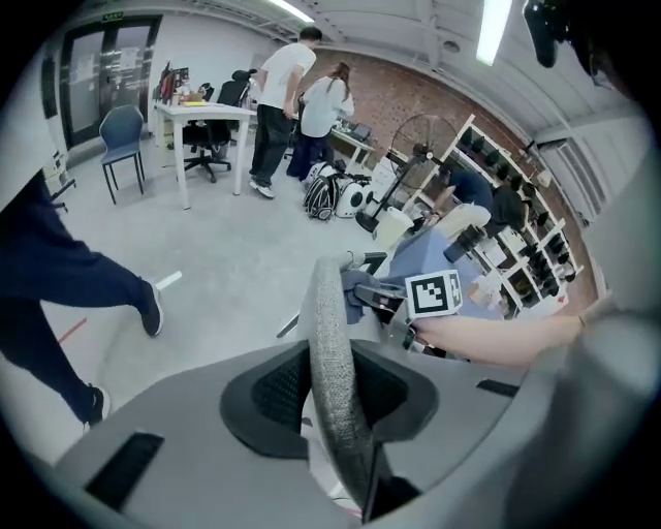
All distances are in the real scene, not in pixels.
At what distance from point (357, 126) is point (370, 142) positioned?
401 mm

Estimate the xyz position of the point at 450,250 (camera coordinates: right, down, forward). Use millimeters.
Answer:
(546, -64, 580)

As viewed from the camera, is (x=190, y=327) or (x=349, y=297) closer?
(x=349, y=297)

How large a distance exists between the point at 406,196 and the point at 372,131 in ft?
4.832

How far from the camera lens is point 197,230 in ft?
3.077

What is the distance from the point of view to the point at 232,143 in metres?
2.168

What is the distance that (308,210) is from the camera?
1.525 m

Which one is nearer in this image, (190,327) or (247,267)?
(190,327)

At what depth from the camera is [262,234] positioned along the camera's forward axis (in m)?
1.163

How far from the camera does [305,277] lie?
1.075 metres

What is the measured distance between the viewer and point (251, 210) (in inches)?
50.40

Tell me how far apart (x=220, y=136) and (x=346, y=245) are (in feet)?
5.683

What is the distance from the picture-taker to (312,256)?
1.221 meters

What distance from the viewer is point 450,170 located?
1238mm

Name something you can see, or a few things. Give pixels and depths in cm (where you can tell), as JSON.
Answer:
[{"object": "white table", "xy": [206, 111]}, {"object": "standing fan", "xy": [419, 139], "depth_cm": 204.5}, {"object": "blue chair", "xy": [122, 135]}]

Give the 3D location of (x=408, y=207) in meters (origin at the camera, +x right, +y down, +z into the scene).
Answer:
(1.305, -0.930, 2.244)

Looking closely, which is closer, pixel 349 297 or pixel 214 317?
pixel 349 297

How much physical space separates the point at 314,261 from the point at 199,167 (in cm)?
189.5
